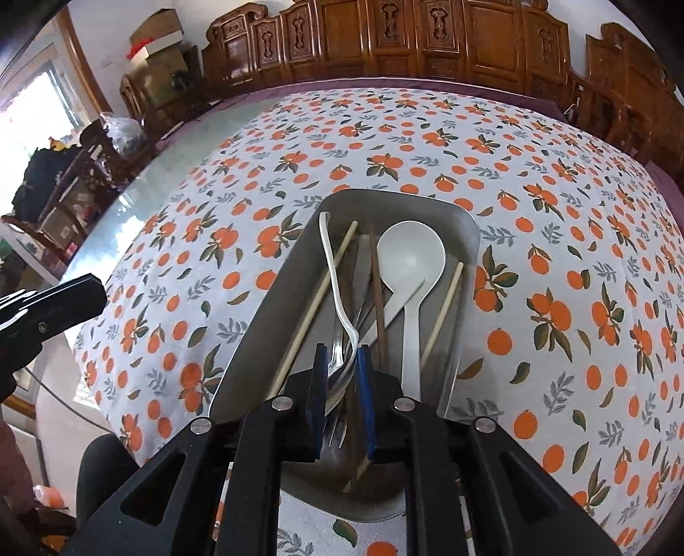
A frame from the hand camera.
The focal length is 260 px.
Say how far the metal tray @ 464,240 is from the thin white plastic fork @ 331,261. The straight-line distance between the metal tray @ 464,240 and the thin white plastic fork @ 331,261 is 10.7cm.
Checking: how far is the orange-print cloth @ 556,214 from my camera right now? The range from the camera to the orange-print cloth @ 556,214 is 21.9cm.
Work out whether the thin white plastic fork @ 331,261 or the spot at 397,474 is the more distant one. Comparing the spot at 397,474 and the thin white plastic fork @ 331,261, the more distant object is the thin white plastic fork @ 331,261.
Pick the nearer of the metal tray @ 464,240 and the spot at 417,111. Of the two, the metal tray @ 464,240 and the spot at 417,111, the one nearest the camera is the metal tray @ 464,240.
